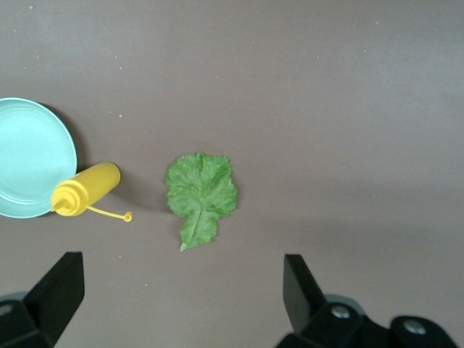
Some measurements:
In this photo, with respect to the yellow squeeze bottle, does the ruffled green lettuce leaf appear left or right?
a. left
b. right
b
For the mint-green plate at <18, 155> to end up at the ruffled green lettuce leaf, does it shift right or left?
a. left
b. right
b
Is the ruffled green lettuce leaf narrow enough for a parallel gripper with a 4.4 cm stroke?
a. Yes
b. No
b
